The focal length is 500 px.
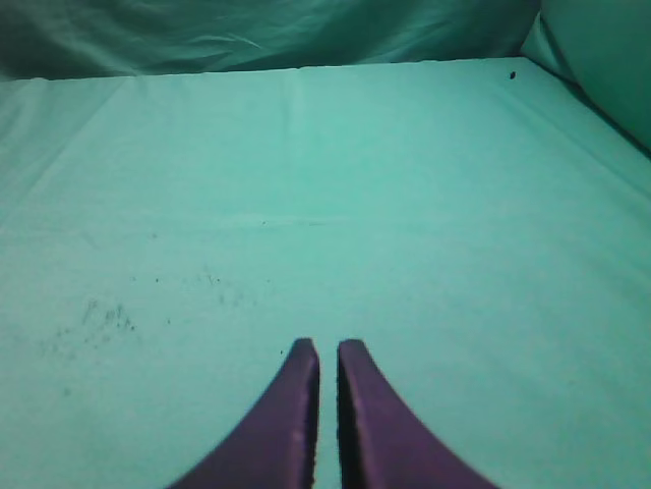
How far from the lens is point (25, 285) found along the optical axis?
13.94 inches

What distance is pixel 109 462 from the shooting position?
0.25m

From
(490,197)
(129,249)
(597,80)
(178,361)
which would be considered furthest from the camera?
(597,80)

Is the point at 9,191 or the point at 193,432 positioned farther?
the point at 9,191

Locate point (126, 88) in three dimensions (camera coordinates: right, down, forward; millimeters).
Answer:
(-259, -178, 648)

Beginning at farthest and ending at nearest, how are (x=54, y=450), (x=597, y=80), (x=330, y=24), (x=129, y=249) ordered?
1. (x=330, y=24)
2. (x=597, y=80)
3. (x=129, y=249)
4. (x=54, y=450)

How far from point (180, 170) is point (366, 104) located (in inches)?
8.98

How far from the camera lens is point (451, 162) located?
462 mm

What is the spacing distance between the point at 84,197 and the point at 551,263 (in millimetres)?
385

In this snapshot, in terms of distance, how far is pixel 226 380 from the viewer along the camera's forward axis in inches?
11.07

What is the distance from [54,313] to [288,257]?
15.8 centimetres

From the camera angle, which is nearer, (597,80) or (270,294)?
(270,294)

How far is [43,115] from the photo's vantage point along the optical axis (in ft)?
1.93

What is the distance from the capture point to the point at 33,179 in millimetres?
471

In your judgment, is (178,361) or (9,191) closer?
(178,361)

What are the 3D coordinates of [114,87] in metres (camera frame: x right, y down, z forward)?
(-0.277, -0.181, 0.653)

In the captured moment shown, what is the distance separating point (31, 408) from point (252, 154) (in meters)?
0.29

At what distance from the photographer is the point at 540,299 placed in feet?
1.05

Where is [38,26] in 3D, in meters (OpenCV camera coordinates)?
(-0.394, -0.271, 0.684)

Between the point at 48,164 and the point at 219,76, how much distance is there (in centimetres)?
25.6

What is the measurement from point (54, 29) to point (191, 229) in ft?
1.56

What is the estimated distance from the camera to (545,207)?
0.40 m

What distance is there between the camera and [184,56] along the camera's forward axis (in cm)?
70.4
